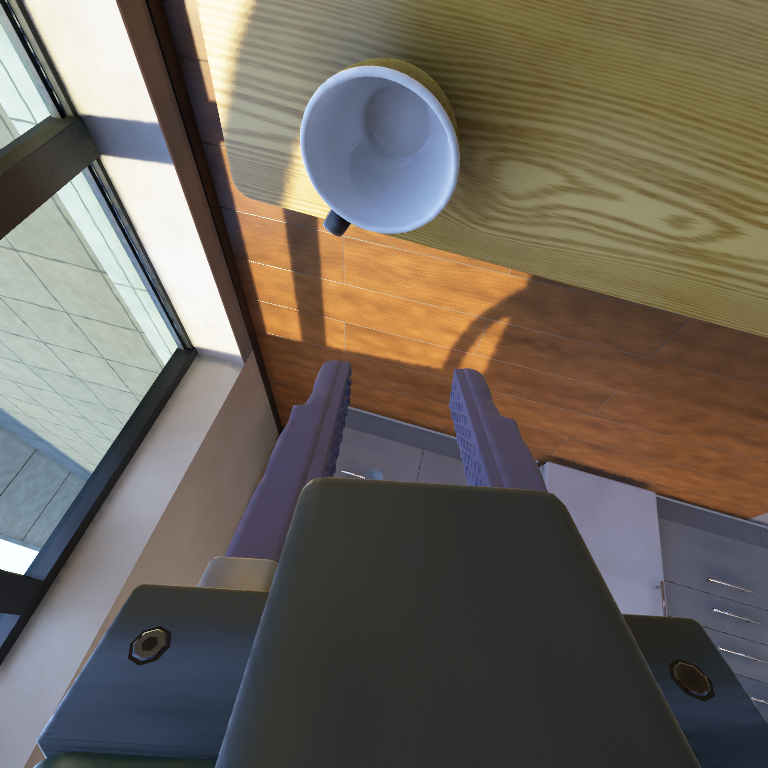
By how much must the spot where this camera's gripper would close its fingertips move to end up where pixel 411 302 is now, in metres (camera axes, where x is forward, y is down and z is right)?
(1.342, -0.290, 0.091)

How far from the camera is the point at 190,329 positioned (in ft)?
5.81

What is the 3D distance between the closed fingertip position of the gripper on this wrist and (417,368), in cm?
166.3

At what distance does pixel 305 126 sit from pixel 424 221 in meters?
0.10

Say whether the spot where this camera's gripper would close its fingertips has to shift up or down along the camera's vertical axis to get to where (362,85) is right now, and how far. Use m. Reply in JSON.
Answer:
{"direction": "up", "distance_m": 0.197}

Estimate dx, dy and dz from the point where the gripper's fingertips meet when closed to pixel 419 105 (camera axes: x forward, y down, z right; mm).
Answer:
(119, -189, 17)

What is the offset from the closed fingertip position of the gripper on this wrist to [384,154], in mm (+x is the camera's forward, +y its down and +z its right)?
(152, -174, -6)

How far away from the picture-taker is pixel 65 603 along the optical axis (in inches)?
53.60

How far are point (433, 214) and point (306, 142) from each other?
94 millimetres

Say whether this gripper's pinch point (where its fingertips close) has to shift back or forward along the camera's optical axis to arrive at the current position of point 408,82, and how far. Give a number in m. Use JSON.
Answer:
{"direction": "forward", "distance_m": 0.061}

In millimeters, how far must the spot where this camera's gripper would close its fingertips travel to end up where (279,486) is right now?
82

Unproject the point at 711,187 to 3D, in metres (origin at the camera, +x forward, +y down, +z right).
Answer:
(0.289, -0.134, 0.224)

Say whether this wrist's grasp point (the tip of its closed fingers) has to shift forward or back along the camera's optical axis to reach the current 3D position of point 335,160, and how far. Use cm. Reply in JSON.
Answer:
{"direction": "forward", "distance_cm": 13.8}

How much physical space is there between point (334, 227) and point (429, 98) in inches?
4.68

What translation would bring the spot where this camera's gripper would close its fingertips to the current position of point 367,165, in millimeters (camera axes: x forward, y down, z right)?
(153, -166, -19)

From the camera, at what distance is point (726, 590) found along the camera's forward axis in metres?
1.91

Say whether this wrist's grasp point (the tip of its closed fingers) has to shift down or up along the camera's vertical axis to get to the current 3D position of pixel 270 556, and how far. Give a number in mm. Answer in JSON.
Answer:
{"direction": "down", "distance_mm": 32}

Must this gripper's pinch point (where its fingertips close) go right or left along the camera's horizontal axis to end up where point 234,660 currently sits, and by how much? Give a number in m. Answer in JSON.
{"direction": "left", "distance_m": 0.025}

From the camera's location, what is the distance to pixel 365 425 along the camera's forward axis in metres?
2.21

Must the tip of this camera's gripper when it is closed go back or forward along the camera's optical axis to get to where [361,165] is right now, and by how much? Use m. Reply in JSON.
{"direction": "forward", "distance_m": 0.152}
